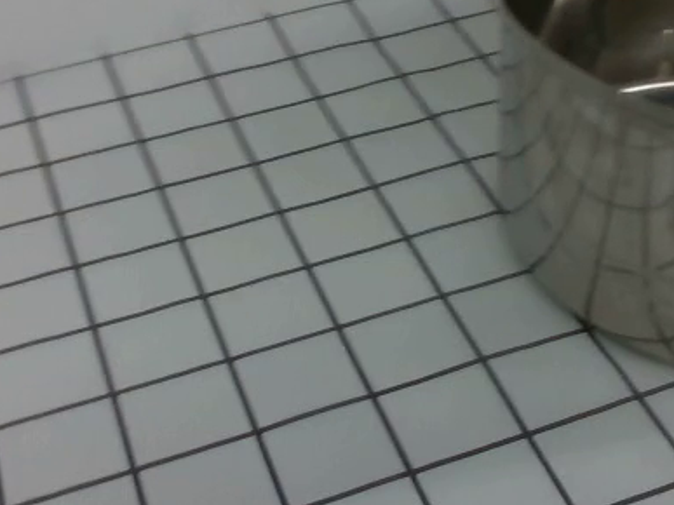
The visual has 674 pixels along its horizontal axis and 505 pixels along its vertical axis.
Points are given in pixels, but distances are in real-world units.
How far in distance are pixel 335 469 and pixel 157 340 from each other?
10.4cm

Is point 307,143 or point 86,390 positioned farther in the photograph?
point 307,143

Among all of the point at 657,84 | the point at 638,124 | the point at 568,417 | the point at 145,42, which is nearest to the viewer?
the point at 638,124

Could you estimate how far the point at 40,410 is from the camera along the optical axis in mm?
430

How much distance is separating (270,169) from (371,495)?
0.672 ft

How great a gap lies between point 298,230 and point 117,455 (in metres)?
0.145

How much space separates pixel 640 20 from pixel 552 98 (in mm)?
176

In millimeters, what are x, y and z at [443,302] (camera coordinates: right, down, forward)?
(47, 22, 464)

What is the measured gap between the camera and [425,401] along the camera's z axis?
0.424m

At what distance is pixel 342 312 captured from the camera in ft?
1.520

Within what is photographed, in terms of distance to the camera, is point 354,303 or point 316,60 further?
point 316,60

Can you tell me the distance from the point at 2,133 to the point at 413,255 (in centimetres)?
23.8

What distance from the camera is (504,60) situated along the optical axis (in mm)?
414

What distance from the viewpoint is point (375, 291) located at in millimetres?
472

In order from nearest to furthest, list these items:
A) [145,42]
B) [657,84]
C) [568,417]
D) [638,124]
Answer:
[638,124]
[568,417]
[657,84]
[145,42]

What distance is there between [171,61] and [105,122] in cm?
6.5

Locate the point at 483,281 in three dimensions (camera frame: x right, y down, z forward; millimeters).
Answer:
(66, 13, 473)

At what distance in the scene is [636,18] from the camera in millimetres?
529

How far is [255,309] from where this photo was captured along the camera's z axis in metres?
0.468

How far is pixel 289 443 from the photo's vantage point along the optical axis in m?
0.412

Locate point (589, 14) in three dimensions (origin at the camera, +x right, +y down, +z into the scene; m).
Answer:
(0.122, -0.115, 0.512)

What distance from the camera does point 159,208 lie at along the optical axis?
0.522 m
